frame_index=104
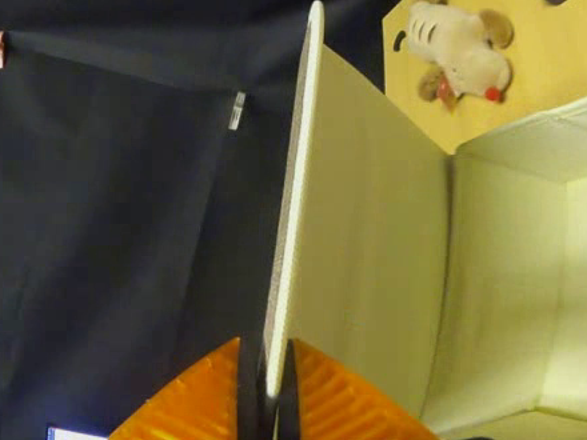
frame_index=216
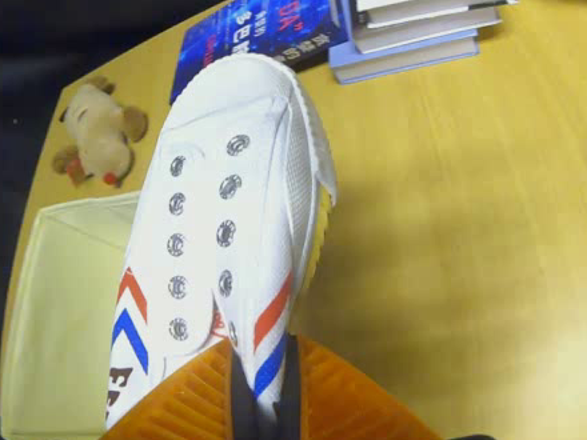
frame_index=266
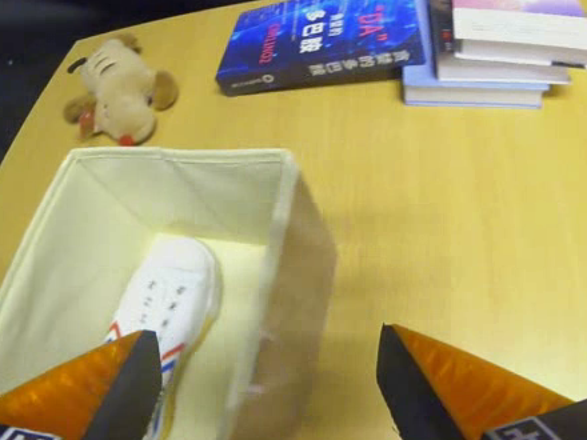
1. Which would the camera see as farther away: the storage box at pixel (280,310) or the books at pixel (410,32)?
books
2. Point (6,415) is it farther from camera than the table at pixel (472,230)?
nope
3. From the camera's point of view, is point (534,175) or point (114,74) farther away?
point (114,74)
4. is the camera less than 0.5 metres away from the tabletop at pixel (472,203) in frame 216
yep
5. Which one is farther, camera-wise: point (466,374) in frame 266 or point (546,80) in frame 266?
point (546,80) in frame 266
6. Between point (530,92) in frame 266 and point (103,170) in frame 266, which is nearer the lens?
point (103,170) in frame 266
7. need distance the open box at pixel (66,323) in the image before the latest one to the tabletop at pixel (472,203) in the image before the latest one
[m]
0.395
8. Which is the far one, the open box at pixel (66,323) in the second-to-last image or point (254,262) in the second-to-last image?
open box at pixel (66,323) in the second-to-last image
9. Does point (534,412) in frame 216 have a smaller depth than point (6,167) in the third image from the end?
yep
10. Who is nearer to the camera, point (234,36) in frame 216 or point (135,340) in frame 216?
point (135,340) in frame 216
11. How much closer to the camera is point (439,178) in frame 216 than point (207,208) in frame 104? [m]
0.655
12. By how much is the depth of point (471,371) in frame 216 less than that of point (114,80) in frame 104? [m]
0.724
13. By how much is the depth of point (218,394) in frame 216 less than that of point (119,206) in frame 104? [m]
0.867
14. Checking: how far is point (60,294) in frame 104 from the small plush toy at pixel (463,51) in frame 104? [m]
0.956
